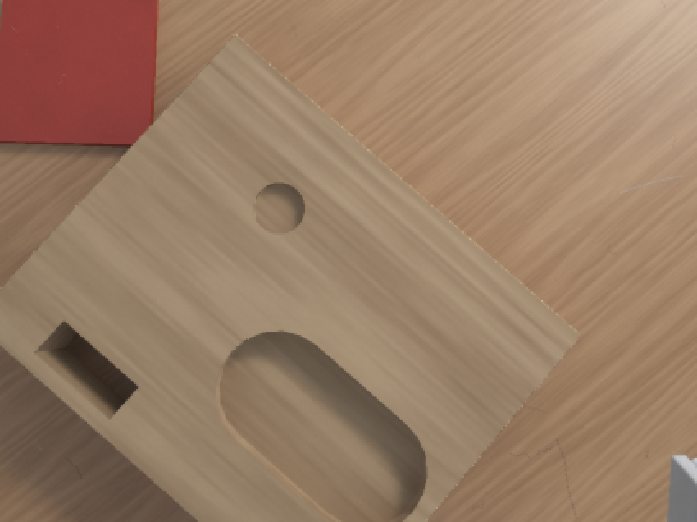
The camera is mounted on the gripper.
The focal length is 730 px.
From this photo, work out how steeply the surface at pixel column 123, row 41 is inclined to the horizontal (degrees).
0
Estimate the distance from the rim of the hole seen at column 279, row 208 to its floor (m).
0.005
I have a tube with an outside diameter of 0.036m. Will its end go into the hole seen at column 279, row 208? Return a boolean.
false
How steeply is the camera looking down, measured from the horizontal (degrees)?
87
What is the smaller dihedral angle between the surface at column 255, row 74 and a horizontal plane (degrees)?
0
